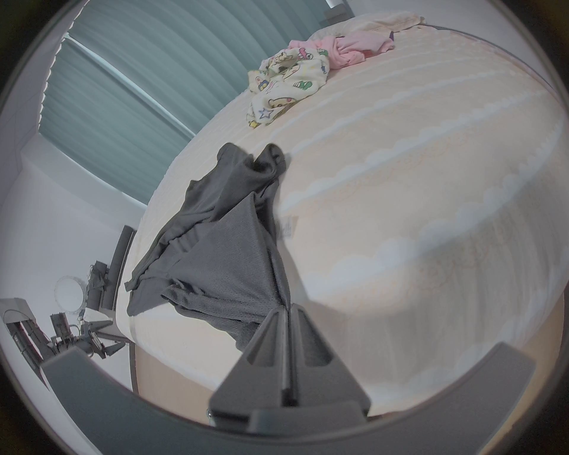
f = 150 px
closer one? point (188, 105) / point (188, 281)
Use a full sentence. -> Comparing point (188, 105) with point (188, 281), the nearer to the camera is point (188, 281).
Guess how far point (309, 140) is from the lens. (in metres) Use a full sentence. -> Relative to the camera, point (309, 140) sits at a depth of 0.169 m.
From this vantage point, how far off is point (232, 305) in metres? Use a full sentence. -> The distance from the camera to point (232, 305) is 0.117 m.
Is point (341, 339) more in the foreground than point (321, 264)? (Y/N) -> Y
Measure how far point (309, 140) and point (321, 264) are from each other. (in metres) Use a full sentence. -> The Euclidean distance from point (309, 140) to point (321, 264) measures 0.146 m.
